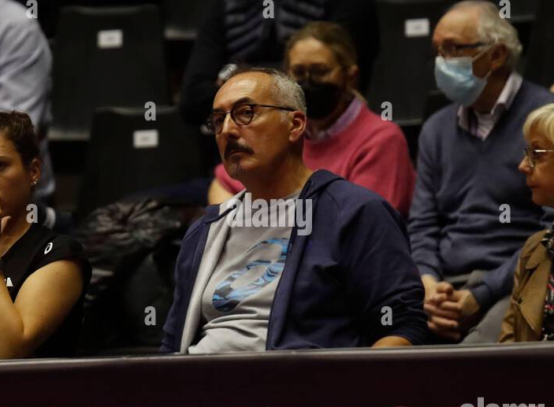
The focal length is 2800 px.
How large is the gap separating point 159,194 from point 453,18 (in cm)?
101

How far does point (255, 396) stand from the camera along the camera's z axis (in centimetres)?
477

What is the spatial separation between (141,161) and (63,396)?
176 inches

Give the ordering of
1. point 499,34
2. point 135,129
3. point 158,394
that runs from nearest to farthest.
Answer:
point 158,394 < point 499,34 < point 135,129

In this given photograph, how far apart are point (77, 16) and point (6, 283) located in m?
4.37

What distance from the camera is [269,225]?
637 centimetres

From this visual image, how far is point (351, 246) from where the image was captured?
20.0ft

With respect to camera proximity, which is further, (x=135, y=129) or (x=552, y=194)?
(x=135, y=129)

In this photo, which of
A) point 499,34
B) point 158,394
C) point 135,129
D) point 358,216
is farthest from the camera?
point 135,129

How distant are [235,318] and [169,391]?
146 cm

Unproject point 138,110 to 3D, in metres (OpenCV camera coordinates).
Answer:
(-0.46, -0.31, 9.32)

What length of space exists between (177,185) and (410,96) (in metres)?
1.33

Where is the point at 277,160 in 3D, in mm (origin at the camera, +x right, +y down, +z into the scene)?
(0, -97, 6284)

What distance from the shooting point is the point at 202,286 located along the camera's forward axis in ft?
20.9

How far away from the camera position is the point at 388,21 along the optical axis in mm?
9802

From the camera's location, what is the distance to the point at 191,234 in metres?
6.60

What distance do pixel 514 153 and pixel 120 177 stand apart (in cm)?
201

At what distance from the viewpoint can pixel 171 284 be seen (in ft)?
26.0

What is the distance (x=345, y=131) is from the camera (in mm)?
7982

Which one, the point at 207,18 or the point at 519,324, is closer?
the point at 519,324

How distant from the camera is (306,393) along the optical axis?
15.5 ft

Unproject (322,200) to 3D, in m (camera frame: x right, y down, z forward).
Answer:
(0.10, -0.01, 6.22)

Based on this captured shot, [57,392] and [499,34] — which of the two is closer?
[57,392]
